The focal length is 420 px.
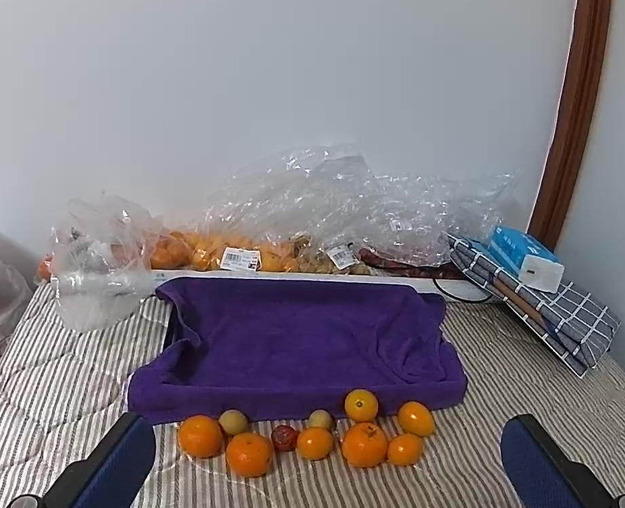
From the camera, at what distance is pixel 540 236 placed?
833mm

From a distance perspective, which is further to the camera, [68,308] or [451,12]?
[451,12]

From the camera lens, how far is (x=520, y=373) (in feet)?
1.620

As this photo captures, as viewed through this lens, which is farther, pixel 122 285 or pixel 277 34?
pixel 277 34

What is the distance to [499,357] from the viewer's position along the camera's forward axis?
20.59 inches

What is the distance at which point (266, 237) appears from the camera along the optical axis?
2.191 feet

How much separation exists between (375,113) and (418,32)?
0.554 feet

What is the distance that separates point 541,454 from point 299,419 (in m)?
0.347

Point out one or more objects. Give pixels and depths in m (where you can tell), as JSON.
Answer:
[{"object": "folded checked cloth", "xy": [551, 302]}, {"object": "purple towel", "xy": [295, 342], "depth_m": 0.502}, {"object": "blue tissue box", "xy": [526, 250], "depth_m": 0.639}]

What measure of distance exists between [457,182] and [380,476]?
58.3 cm

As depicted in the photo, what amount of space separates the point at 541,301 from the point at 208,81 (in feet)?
1.993

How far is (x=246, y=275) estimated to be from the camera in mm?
572

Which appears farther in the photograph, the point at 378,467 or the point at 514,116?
the point at 514,116

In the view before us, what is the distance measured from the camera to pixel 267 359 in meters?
0.471

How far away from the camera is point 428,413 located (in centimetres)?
39.3

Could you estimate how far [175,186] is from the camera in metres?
0.665

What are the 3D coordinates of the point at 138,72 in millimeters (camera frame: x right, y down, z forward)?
(-272, -289, 568)

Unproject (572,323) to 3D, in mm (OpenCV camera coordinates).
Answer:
(389, 96, 527)
